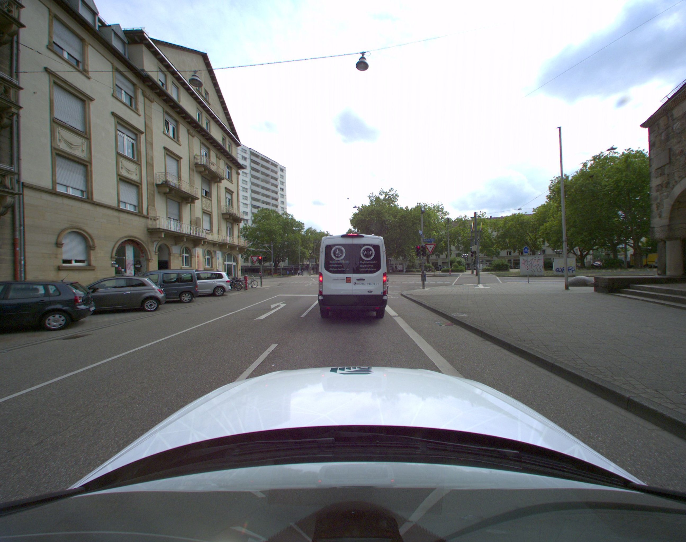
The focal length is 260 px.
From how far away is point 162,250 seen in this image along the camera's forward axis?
20.9 m

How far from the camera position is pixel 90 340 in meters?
6.45

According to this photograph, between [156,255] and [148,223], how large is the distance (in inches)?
93.9

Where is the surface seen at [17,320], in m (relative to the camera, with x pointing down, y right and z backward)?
(1.41, -9.28, -7.21)

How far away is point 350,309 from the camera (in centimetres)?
822

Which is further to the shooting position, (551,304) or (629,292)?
(629,292)

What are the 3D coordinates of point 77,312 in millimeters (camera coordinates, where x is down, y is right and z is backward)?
(1311, -8273, -7870)

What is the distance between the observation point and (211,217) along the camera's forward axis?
27462 millimetres

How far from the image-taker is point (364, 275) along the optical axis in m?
7.22

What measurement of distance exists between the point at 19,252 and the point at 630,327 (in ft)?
69.1

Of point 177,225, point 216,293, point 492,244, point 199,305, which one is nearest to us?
point 199,305

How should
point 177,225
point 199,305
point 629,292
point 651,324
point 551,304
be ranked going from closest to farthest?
point 651,324
point 551,304
point 629,292
point 199,305
point 177,225

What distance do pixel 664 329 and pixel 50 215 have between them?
22.4 metres

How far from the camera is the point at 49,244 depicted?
1249 cm

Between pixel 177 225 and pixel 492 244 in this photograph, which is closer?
pixel 177 225

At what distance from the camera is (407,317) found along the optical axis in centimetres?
813

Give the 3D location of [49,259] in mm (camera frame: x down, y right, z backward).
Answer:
(-481, -14506, -12491)

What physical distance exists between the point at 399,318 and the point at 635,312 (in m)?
5.89

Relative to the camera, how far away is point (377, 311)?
7.89 metres

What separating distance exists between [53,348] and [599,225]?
217ft

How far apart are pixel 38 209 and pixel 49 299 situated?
816 cm

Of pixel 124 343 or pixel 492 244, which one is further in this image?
pixel 492 244

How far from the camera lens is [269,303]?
12.3 meters
